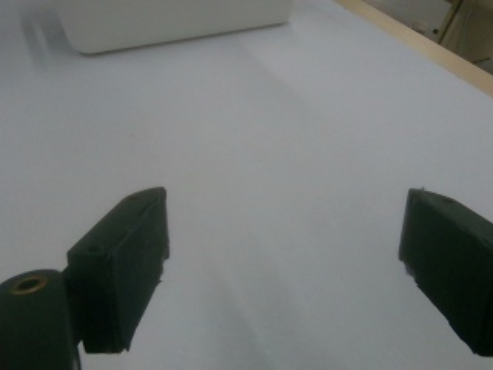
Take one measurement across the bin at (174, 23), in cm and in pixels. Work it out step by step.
Physical span ≈ 20.7 cm
Edges: (63, 27), (254, 27)
Span in the image = 254 - 63 = 191 px
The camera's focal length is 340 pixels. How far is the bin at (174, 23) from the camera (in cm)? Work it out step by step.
Depth = focal length · physical span / span in the image = 340 · 20.7 / 191 = 36.8 cm
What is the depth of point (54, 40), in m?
0.349
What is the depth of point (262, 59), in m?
0.367
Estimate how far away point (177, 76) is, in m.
0.329
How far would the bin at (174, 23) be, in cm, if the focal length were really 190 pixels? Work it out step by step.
Depth = focal length · physical span / span in the image = 190 · 20.7 / 191 = 20.6 cm
